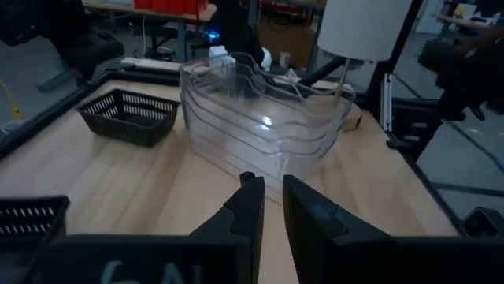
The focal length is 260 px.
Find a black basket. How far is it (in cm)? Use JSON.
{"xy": [140, 110], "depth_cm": 55.1}
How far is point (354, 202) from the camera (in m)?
0.413
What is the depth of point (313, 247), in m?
0.070
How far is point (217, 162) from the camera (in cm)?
44.1
